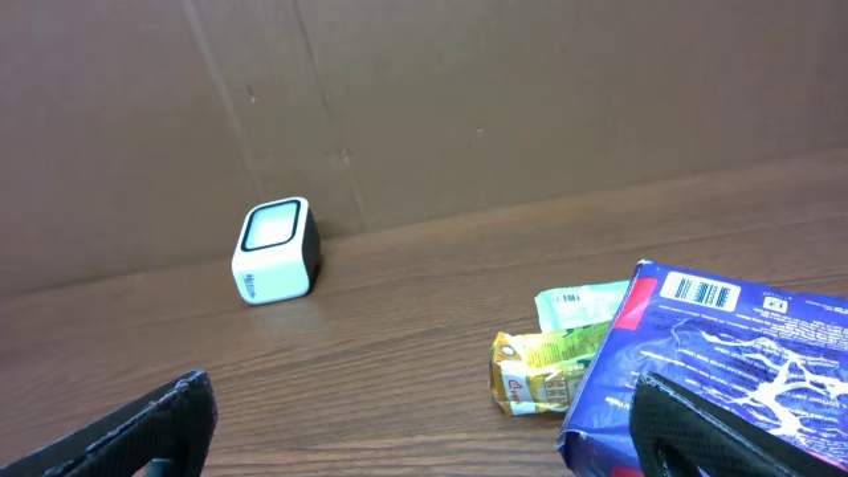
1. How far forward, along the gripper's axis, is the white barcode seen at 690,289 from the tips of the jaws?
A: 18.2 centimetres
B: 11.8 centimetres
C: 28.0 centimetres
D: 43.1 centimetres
B: 11.8 centimetres
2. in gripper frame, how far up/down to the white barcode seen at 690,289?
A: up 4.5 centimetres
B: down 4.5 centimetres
B: down 4.5 centimetres
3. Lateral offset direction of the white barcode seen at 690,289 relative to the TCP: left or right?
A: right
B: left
A: right
